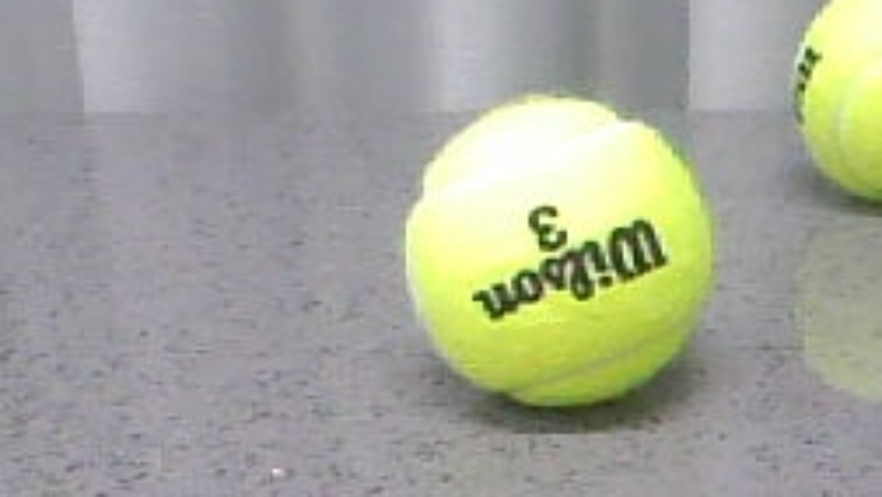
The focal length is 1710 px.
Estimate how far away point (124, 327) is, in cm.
45.3
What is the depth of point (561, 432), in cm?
38.2
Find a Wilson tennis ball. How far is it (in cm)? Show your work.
Position in the image: (558, 250)
Opposite edges: (404, 253), (715, 253)
Apparent size = 715 − 404 = 311 px
Physical size ≈ 6.9 cm
Distance = focal length × physical size ÷ apparent size = 1710 × 6.9 ÷ 311 = 37.9 cm
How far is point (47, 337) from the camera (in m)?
0.45
